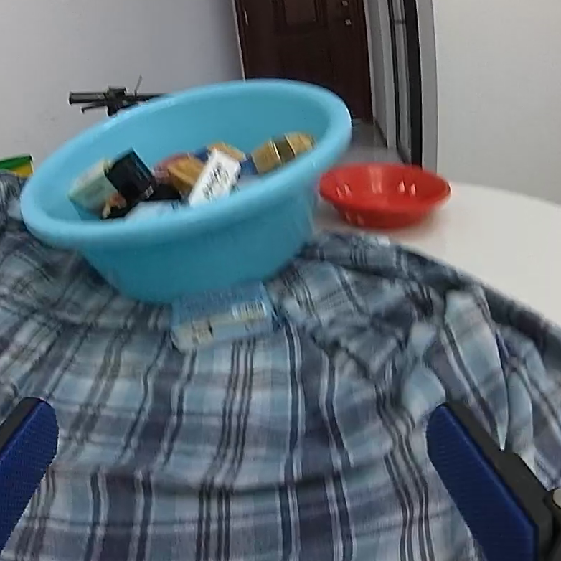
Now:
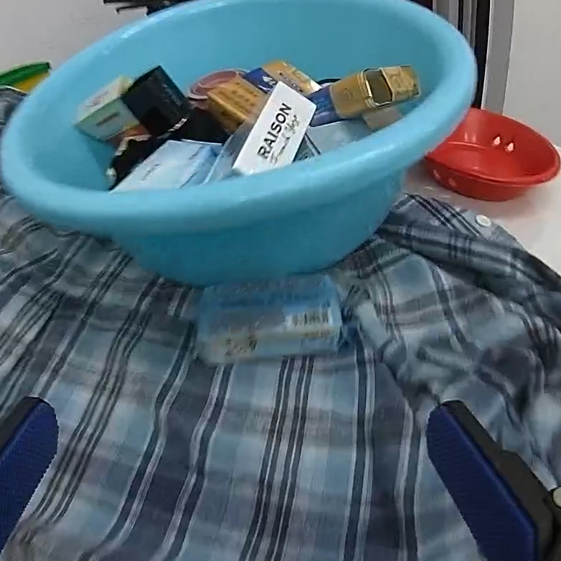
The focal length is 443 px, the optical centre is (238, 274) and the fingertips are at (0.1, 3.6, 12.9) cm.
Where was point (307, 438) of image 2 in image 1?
[255, 385]
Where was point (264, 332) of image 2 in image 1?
[218, 321]
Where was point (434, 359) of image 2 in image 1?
[339, 322]
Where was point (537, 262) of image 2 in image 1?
[416, 254]
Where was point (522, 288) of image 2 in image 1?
[405, 271]
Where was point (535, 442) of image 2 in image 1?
[414, 353]
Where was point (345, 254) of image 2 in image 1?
[274, 271]
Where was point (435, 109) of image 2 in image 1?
[320, 149]
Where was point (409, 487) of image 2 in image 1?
[328, 400]
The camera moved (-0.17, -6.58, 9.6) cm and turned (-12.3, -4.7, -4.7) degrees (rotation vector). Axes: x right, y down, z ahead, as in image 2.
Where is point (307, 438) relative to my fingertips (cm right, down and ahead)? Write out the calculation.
Match in image 1: (255, 385)
Lens distortion: small
With the camera's turn undone = (255, 385) rotated by (12.3, 4.7, 4.7) degrees = (286, 291)
Shift in y = 291 - 438 = -147 px
Pixels from centre = 291 - 274 = 17 px
Depth = (focal length · move down - pixels from centre · move ahead) / shift = (443 · (-6.58) - 17 · 9.6) / (-147) = (-2914.94 - 163.2) / (-147) = -3078.14 / (-147) = 20.9 cm
Right of the camera ≈ 3.5 cm
Down from the camera ≈ 8.2 cm
From the fingertips = (right, down, depth) - fingertips = (3.5, 8.2, 20.9) - (0.1, 3.6, 12.9) = (3.4, 4.6, 8.0) cm
Between the fingers? no
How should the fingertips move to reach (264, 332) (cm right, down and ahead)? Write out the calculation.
Match in image 1: (218, 321)
Lens distortion: small
With the camera's turn undone = (218, 321) rotated by (12.3, 4.7, 4.7) degrees = (255, 225)
Shift in y = 225 - 332 = -107 px
Pixels from centre = 225 - 274 = -49 px
Depth = (focal length · move down - pixels from centre · move ahead) / shift = (443 · (-6.58) - (-49) · 9.6) / (-107) = (-2914.94 - (-470.4)) / (-107) = -2444.54 / (-107) = 22.8 cm
Right of the camera = (x - centre x) · depth / focal length = (264 - 238) · 22.8 / 443 = 1.3 cm
Down from the camera = (y - centre y) · depth / focal length = (332 - 274) · 22.8 / 443 = 3.0 cm
From the fingertips = (right, down, depth) - fingertips = (1.3, 3.0, 22.8) - (0.1, 3.6, 12.9) = (1.2, -0.6, 9.9) cm
Between the fingers? no
